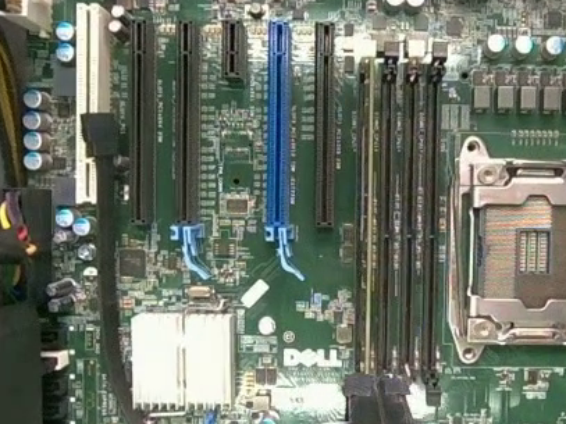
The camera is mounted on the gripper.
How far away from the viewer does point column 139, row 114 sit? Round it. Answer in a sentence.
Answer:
The distance from the camera to point column 139, row 114 comes out to 25 centimeters.
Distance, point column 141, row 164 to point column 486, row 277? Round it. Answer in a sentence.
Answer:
A straight line from point column 141, row 164 to point column 486, row 277 would be 16 centimeters long.
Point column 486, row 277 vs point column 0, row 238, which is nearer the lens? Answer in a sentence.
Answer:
Of point column 486, row 277 and point column 0, row 238, the camera is closer to point column 0, row 238.
